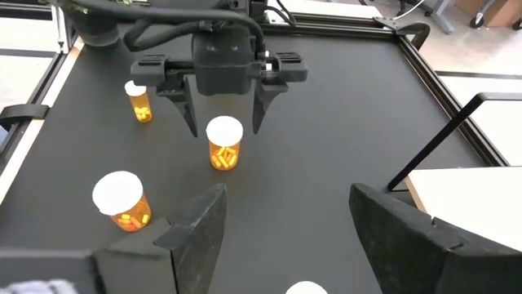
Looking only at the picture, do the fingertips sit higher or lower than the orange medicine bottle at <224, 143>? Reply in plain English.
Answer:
In the picture, the fingertips appear lower than the orange medicine bottle at <224, 143>.
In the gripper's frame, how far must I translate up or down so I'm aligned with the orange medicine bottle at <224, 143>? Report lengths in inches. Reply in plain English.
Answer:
For the arm to point straight at the orange medicine bottle at <224, 143>, its up/down shift in the gripper's frame is 2.0 in down.
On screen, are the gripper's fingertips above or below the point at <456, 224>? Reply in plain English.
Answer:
In the photo, the gripper's fingertips are above the point at <456, 224>.
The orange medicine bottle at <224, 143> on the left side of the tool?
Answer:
yes
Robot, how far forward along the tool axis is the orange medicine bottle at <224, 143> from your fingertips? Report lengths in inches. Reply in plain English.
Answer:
Ignoring sideways offset, the orange medicine bottle at <224, 143> is ahead of the fingertips along the approach axis by 8.1 in.
